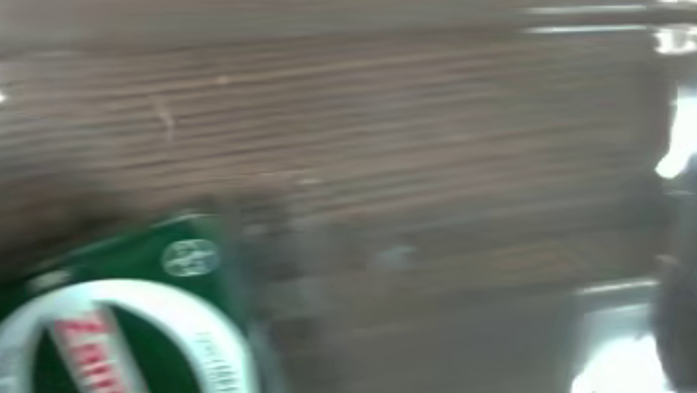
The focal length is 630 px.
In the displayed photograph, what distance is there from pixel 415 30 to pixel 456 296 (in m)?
0.072

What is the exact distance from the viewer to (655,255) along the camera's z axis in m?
0.179

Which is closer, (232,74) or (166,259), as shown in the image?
(166,259)

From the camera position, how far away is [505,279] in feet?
0.569

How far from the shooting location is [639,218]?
6.95 inches

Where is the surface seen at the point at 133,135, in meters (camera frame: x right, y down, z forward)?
(-0.052, -0.015, 0.154)

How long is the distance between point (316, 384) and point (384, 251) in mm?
41

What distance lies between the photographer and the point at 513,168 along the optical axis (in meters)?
0.169

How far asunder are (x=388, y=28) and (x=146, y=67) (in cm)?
5.9

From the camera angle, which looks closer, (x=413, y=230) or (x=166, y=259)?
(x=166, y=259)

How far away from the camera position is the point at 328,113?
160 millimetres

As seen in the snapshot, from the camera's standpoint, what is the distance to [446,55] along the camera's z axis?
0.530 feet

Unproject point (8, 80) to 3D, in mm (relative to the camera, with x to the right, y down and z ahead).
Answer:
(-78, -27, 148)

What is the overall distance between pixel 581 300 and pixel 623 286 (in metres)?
0.014

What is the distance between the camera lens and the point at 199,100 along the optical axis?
155 millimetres

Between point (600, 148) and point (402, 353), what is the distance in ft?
0.257

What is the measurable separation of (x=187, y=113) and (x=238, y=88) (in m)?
0.014

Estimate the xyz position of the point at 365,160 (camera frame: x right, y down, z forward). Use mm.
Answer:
(4, -9, 163)

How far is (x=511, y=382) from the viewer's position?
0.179 metres

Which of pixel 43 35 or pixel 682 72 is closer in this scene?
pixel 43 35

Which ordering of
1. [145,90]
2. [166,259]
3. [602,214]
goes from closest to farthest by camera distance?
[166,259], [145,90], [602,214]

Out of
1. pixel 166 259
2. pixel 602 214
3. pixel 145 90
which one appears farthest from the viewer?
pixel 602 214

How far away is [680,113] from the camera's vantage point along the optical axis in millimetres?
173
